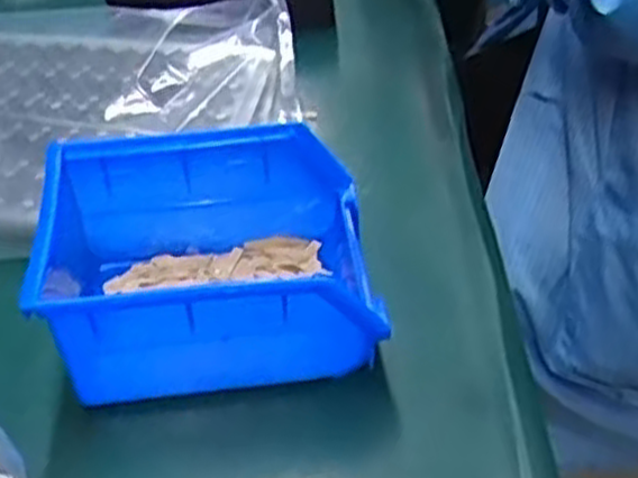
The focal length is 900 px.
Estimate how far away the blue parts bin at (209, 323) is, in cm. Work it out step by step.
Edges: (20, 309), (384, 309)
True span ≈ 16.0 cm
Span in the image = 384 - 20 = 364 px
Depth = focal length × true span / span in the image = 900 × 16.0 / 364 = 39.6 cm
